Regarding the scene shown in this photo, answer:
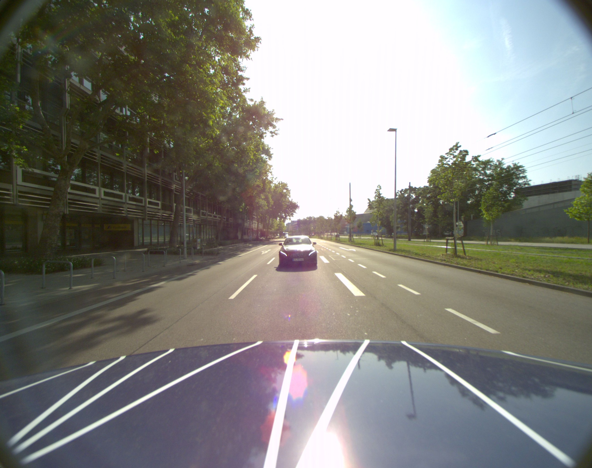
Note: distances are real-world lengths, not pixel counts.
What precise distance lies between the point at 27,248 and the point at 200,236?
2108cm

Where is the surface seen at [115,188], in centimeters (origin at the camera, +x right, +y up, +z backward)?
(-1860, 490, -2134)

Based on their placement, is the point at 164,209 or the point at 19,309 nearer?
the point at 19,309

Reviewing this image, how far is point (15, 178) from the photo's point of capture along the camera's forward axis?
11669mm

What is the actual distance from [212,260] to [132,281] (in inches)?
257

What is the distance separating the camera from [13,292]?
21.3 feet

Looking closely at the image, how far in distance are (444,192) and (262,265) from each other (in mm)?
10628

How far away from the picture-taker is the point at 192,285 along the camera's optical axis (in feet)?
23.8

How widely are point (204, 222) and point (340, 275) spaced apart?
3476 centimetres

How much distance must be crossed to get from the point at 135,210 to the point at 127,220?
4.21ft

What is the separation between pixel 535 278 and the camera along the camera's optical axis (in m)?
6.30

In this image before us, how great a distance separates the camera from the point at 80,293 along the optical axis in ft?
21.3

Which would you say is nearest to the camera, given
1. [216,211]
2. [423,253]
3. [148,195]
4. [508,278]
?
[508,278]

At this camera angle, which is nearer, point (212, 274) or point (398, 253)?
point (212, 274)

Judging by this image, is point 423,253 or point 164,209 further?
point 164,209

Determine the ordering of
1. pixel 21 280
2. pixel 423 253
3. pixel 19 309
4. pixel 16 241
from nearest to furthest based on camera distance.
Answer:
1. pixel 19 309
2. pixel 21 280
3. pixel 423 253
4. pixel 16 241

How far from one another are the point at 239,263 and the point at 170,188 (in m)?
19.7

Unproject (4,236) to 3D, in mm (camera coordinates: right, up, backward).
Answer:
(-19865, -42, -14132)

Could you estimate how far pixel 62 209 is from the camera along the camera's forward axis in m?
10.2

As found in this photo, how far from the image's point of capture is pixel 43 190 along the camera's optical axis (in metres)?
12.9

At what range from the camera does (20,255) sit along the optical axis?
47.9 feet

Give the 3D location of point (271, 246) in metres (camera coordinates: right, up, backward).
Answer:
(-3.44, -1.39, -27.88)

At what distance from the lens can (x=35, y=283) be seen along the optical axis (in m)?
7.66
